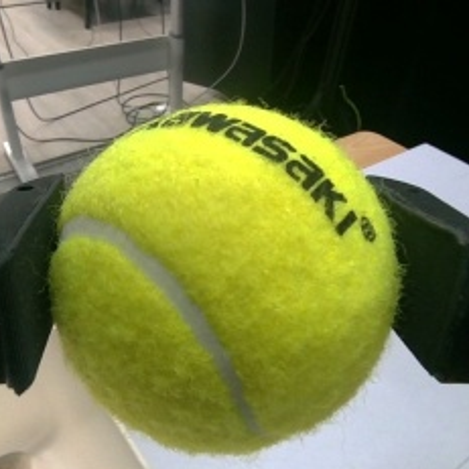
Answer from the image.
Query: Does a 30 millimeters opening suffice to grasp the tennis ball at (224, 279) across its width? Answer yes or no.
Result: No.
